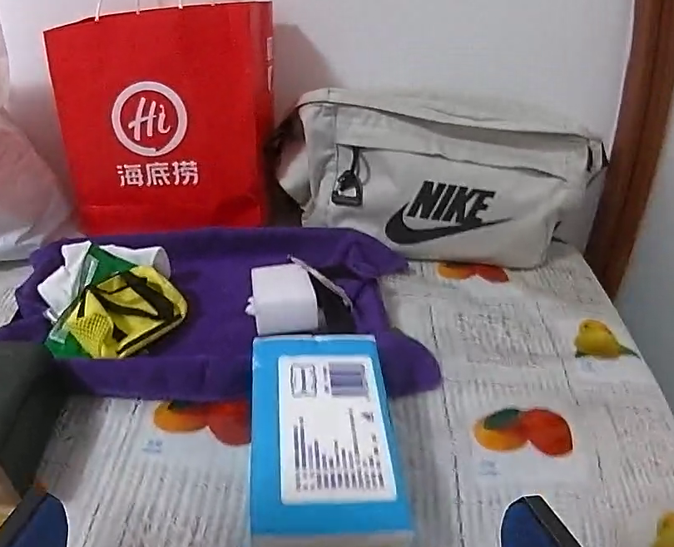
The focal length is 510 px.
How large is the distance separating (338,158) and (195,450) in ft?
1.123

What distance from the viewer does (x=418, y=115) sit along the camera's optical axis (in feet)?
1.692

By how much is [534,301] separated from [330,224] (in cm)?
23.7

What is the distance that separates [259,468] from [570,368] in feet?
1.032

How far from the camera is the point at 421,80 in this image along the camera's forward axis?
24.22 inches

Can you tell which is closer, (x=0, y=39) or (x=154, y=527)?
(x=154, y=527)

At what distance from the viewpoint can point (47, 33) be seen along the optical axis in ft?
1.460

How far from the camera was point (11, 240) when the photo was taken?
1.673 feet

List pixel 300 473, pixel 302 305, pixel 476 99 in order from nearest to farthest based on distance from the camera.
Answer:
1. pixel 300 473
2. pixel 302 305
3. pixel 476 99

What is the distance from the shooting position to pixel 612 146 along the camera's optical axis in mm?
655

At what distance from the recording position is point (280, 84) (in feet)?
2.005

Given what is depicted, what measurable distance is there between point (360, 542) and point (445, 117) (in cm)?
43.0

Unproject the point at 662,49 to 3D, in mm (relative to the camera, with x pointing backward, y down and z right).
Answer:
(-534, -312, 434)

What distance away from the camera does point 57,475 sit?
30.8 cm

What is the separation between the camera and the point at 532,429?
37.3cm

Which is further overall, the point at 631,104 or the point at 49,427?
the point at 631,104

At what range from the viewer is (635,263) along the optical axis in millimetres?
670

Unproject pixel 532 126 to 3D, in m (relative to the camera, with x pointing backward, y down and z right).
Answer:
(-0.523, -0.167, 0.217)

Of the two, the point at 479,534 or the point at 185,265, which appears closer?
the point at 479,534

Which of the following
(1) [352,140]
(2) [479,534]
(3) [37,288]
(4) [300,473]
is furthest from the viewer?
(1) [352,140]

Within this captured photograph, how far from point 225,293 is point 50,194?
266 mm

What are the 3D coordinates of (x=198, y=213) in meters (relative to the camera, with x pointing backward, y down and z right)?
(-0.560, -0.070, -0.154)

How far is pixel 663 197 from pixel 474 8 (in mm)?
349
